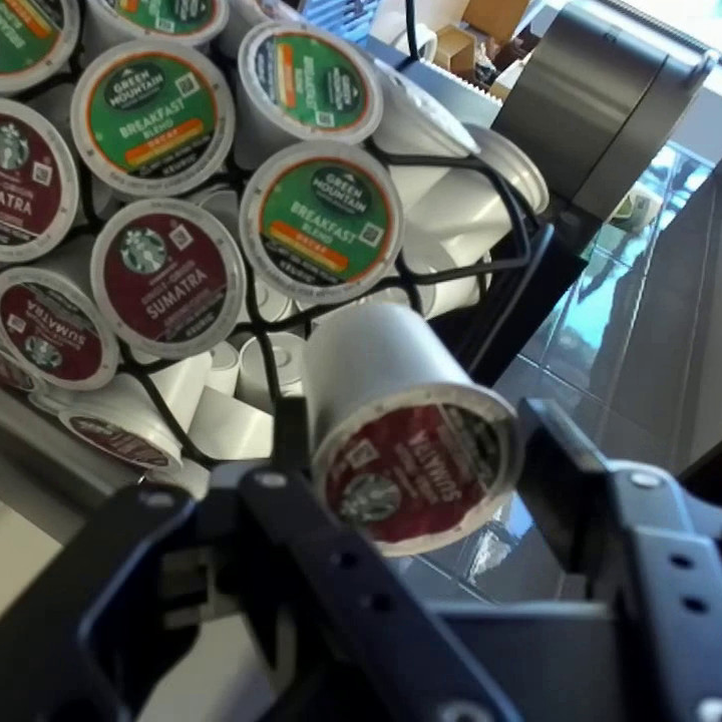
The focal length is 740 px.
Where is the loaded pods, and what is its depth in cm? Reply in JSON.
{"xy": [170, 277], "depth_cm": 22.6}
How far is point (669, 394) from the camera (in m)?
0.989
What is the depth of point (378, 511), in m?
0.163
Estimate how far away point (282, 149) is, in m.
0.222
